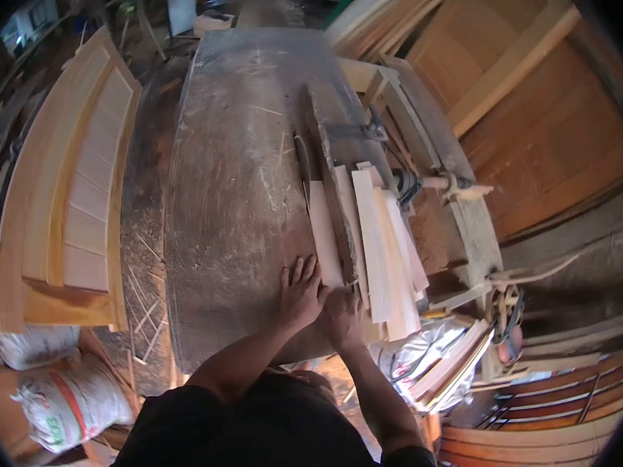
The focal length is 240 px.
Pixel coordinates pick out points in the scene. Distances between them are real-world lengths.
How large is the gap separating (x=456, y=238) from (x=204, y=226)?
0.896m

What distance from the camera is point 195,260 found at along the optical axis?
0.523 metres

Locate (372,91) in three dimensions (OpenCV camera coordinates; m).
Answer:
(0.378, -0.862, 1.238)

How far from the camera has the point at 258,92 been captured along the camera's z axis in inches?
29.42

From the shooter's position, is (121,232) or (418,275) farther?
(121,232)

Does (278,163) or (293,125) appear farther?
(293,125)

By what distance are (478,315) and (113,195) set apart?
89.86 inches

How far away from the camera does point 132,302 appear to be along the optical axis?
1137 millimetres

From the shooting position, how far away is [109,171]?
4.002 ft

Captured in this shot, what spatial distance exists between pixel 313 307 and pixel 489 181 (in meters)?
1.977

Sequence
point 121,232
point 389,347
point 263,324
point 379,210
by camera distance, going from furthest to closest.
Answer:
point 121,232 → point 389,347 → point 379,210 → point 263,324

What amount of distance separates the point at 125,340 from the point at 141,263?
512 mm

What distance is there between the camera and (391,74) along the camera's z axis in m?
1.098

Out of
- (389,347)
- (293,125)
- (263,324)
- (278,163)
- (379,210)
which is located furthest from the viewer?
(389,347)

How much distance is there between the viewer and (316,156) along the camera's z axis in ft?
2.311

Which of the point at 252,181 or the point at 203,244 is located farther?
the point at 252,181

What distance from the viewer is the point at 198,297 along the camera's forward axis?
0.491 meters

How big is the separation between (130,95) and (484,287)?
2.967 metres

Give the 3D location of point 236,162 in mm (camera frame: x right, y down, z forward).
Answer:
(-211, -202, 634)

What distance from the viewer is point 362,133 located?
2.536 ft

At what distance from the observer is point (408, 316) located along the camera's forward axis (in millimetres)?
544

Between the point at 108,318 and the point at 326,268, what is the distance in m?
1.298

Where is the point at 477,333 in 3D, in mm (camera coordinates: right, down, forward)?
(699, 414, 758)
